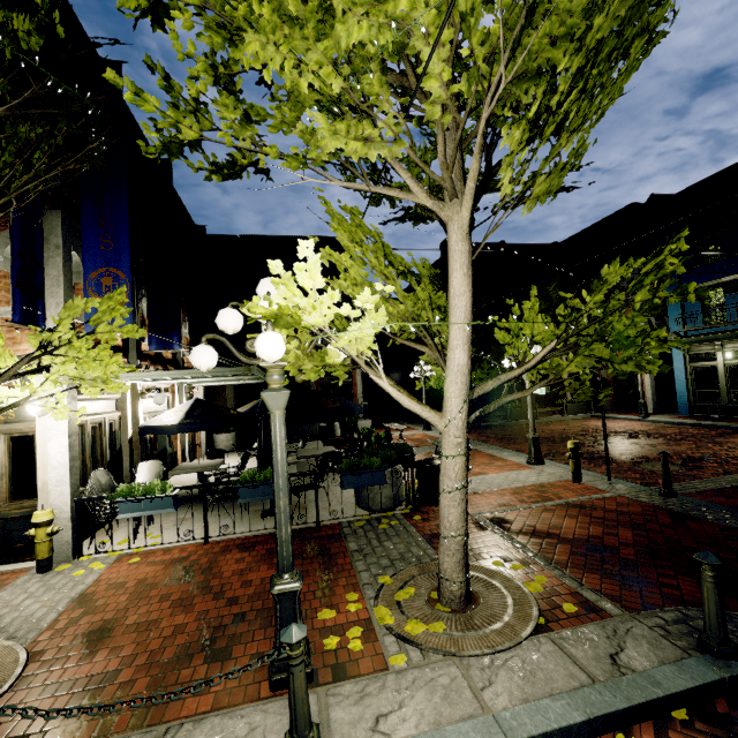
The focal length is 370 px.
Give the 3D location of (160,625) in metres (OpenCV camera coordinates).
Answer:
(-2.42, 2.99, 4.30)

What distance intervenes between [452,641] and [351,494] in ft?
17.8

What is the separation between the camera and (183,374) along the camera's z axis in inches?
305

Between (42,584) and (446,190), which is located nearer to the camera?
(446,190)

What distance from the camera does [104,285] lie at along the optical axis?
261 inches

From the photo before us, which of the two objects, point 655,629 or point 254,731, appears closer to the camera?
point 254,731

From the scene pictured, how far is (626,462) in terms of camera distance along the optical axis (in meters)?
10.7

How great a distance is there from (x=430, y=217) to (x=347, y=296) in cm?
1985

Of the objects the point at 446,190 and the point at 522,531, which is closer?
the point at 446,190

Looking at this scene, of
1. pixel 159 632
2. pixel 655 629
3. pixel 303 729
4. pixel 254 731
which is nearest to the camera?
pixel 303 729

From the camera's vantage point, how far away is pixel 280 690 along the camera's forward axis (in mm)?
3229

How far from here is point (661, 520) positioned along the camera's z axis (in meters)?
6.32

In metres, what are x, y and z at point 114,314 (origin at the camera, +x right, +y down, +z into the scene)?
(-3.56, -0.77, 5.17)

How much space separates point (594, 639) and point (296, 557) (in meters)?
4.02

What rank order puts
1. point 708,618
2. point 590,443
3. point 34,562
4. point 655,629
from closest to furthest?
point 708,618 < point 655,629 < point 34,562 < point 590,443

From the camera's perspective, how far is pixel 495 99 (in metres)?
2.79

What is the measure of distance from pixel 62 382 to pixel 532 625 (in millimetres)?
6191

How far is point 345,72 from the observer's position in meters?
3.02

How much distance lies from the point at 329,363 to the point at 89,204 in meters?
6.33

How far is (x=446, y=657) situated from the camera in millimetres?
3469

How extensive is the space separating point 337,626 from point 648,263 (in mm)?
4845

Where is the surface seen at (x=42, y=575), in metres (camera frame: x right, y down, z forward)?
(-5.07, 3.21, 5.72)

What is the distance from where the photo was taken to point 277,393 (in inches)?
135
